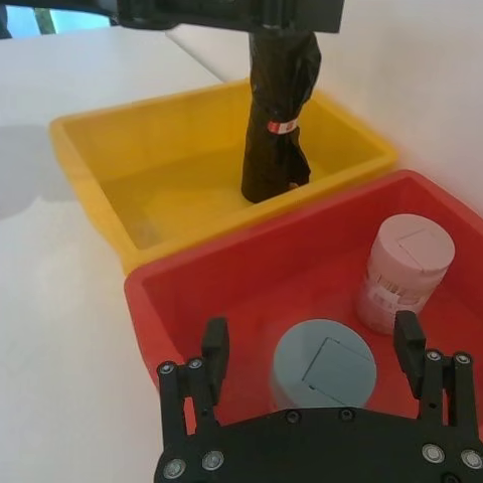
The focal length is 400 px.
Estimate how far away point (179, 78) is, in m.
0.54
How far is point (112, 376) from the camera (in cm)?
25.8
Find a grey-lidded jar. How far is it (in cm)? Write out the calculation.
Location: (324, 369)
Opposite edges: (272, 364), (375, 362)
Span in the image = √((375 − 272)² + (364 − 362)²) = 103 px
Real span ≈ 5.0 cm
Depth = focal length × real span ÷ span in the image = 400 × 5.0 ÷ 103 = 19.4 cm
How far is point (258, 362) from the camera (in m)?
0.27
